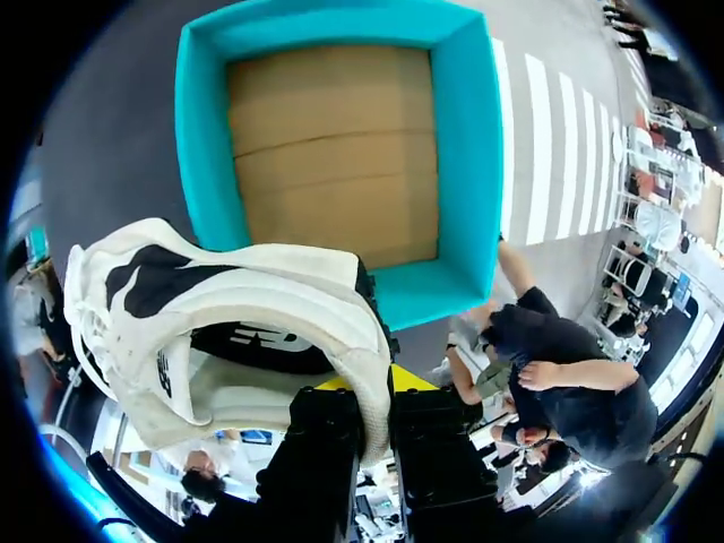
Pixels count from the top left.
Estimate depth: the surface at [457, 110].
The depth is 9.1in.
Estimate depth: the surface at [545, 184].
The depth is 52.7in.
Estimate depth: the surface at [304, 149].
The depth is 10.6in.
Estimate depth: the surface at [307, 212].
The depth is 12.2in.
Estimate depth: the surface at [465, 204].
The depth is 11.1in.
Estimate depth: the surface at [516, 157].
The depth is 46.9in.
